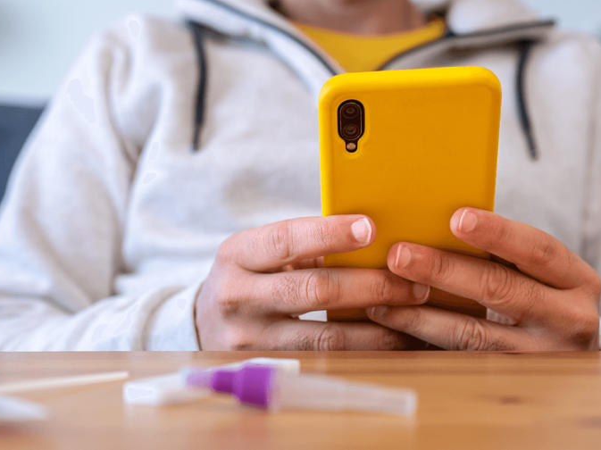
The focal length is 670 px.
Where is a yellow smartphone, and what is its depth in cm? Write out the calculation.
Location: (409, 160)
Opposite edges: (366, 317), (423, 69)
Span in the image = √((423 - 366)² + (317 - 69)²) = 254 px
Actual span ≈ 11.3 cm
Distance from the camera = focal length · actual span / span in the image = 670 · 11.3 / 254 = 29.8 cm
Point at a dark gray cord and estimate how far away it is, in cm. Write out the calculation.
Location: (201, 82)
Opposite edges: (197, 150), (199, 24)
Span in the image = √((199 - 197)² + (150 - 24)²) = 126 px
Actual span ≈ 9.9 cm
Distance from the camera = focal length · actual span / span in the image = 670 · 9.9 / 126 = 52.6 cm
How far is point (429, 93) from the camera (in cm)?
28.6
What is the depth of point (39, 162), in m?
0.52
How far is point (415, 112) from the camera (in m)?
0.29
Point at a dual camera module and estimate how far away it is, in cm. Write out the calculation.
Location: (351, 123)
Opposite edges: (351, 99), (351, 152)
Span in the image = 152 - 99 = 53 px
Actual span ≈ 2.3 cm
Distance from the camera = focal length · actual span / span in the image = 670 · 2.3 / 53 = 29.1 cm
